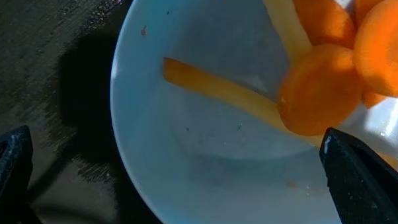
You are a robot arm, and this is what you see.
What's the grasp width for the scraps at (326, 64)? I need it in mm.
about 28 mm
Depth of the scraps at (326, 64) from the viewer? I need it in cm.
about 13.6 cm
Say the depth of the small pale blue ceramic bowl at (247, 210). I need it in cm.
about 17.1 cm
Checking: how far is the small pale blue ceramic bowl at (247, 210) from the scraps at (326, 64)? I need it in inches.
about 2.5 in
